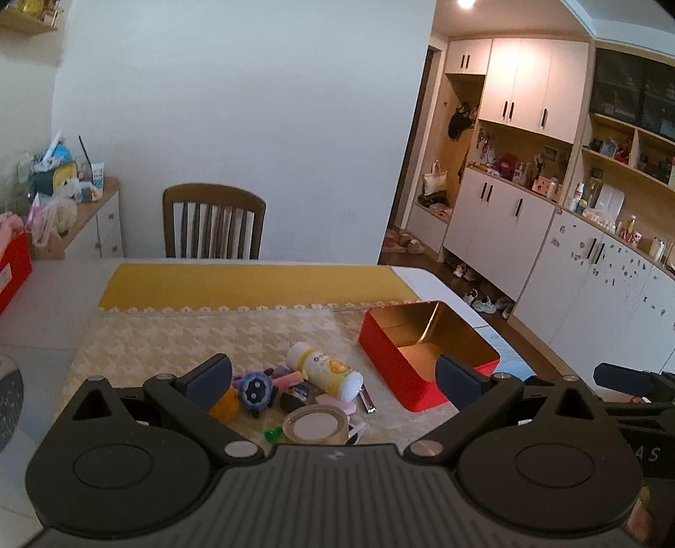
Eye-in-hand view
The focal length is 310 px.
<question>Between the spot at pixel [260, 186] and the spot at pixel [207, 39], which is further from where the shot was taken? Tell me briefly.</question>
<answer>The spot at pixel [260, 186] is further away.</answer>
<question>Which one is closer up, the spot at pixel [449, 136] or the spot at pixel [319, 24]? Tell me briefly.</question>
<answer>The spot at pixel [319, 24] sits closer.</answer>
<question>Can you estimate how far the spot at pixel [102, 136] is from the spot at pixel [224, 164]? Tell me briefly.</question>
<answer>The distance is about 552 mm.</answer>
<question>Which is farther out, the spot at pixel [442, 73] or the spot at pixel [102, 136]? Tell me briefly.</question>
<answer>the spot at pixel [442, 73]</answer>
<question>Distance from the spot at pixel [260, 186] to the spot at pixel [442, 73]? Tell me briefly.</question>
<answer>Estimated: 2582 mm.</answer>
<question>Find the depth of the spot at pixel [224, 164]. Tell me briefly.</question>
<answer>Depth: 1174 mm.</answer>
